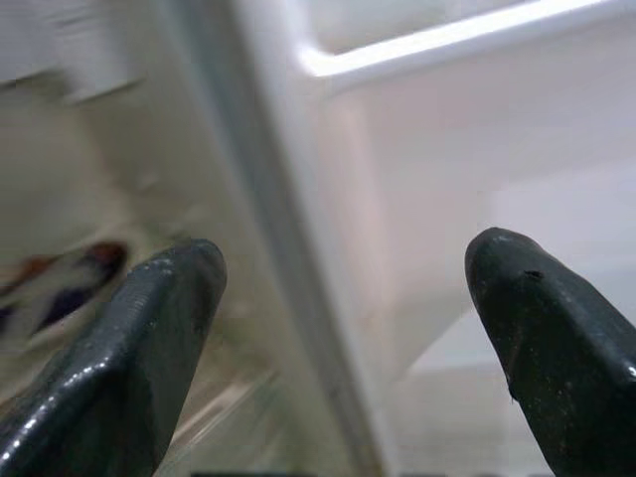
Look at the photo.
Who's closer to the camera, the surface at (615, 311) or the surface at (29, 340)?

That's the surface at (615, 311).

Who's closer to the camera, the surface at (86, 74) or the surface at (487, 261)?

That's the surface at (487, 261).

what is distance of the surface at (533, 374) to the camera
No need to be exact.

About 7cm from the camera.

